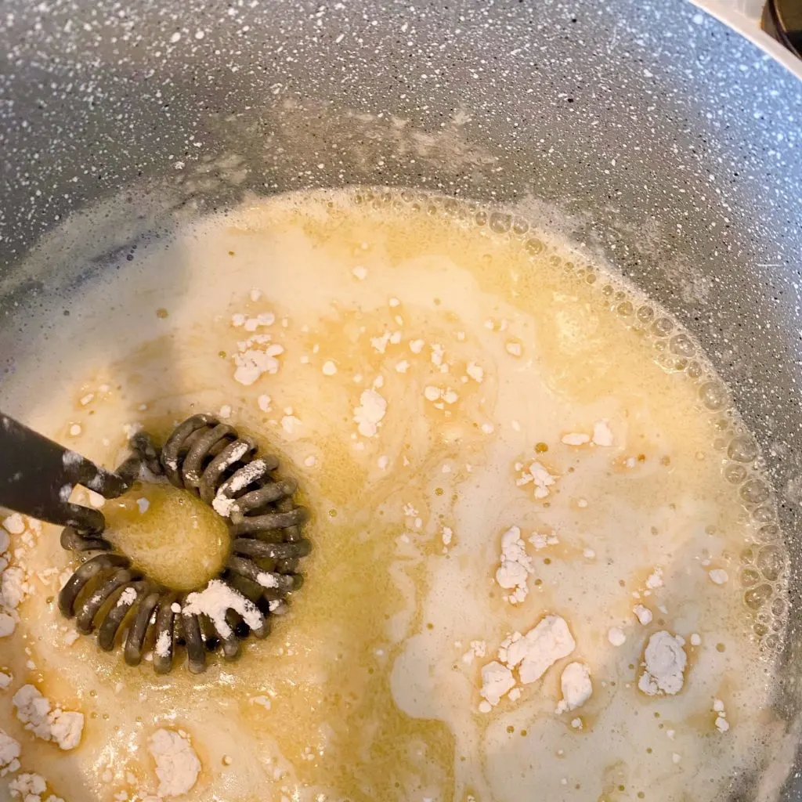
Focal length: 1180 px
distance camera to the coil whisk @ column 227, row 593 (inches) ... 11.4
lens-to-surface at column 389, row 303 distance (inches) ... 12.6
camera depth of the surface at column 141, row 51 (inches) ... 11.3
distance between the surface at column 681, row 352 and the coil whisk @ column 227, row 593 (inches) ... 5.3
